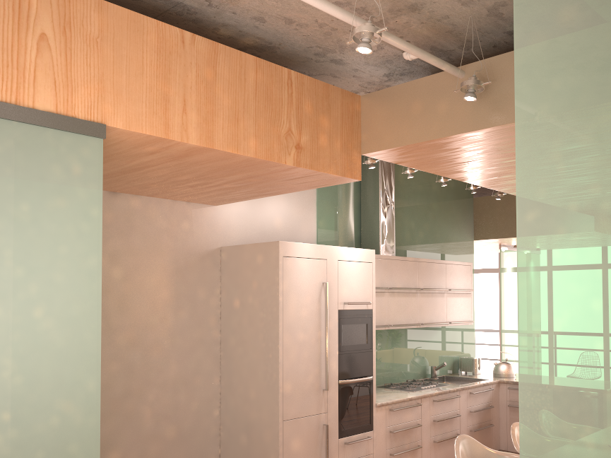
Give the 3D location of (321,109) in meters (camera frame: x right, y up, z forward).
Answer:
(0.10, 0.74, 3.97)

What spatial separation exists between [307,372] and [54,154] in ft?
9.30

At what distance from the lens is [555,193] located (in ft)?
7.20

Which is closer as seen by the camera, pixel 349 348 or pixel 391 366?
pixel 349 348

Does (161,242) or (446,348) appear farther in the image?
(446,348)

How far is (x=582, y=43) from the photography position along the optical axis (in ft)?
7.16

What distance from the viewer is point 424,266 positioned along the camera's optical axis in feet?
22.1

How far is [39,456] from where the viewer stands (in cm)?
254

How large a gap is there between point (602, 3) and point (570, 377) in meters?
1.27

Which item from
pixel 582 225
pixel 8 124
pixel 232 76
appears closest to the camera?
pixel 582 225

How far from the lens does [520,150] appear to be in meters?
2.30

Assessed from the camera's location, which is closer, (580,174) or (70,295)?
(580,174)

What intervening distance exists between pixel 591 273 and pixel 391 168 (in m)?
4.59

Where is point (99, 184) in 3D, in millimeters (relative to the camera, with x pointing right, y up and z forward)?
(-930, 200, 2849)

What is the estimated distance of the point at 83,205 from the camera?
279 centimetres

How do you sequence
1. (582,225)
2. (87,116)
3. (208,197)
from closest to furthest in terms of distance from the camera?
(582,225) < (87,116) < (208,197)

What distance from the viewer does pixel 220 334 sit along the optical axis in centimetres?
521

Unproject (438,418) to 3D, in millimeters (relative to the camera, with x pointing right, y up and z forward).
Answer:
(1342, -1915, 6161)

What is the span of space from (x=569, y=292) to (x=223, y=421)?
3.64m

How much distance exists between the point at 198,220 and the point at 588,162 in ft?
11.6

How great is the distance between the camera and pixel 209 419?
5046 millimetres

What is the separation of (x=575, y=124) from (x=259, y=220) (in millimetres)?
3719

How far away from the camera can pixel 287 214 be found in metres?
5.88
